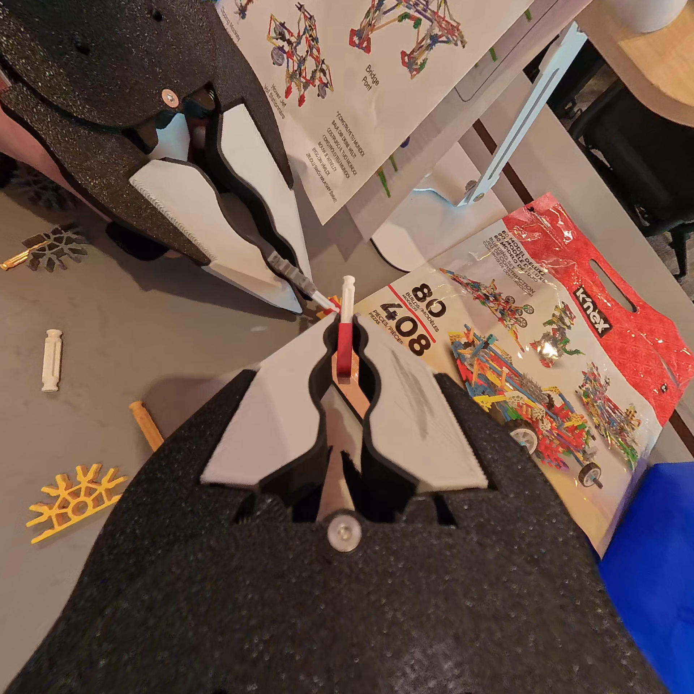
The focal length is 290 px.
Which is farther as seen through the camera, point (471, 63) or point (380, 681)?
point (471, 63)

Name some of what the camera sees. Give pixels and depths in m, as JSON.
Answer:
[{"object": "white rod", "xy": [348, 304], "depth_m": 0.132}]

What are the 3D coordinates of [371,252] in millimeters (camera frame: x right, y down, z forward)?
(20, -79, 243)

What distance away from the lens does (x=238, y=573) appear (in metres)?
0.046

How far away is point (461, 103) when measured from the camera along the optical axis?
0.437ft

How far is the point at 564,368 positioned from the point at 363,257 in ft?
0.648

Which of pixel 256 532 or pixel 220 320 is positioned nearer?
pixel 256 532

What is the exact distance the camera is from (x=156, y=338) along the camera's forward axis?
0.174 m

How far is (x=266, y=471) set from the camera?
65 mm

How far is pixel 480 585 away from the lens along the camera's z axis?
0.149ft

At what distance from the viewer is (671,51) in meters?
0.111

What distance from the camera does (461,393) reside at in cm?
8.8

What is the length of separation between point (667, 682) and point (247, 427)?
9.21 inches

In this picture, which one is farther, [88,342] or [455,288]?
[455,288]

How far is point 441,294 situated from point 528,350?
8.9cm

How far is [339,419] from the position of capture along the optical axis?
19.1 centimetres

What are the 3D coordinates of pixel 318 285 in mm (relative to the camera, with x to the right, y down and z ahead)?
(-22, -46, 218)

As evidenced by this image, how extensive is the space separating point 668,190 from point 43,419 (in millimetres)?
1476
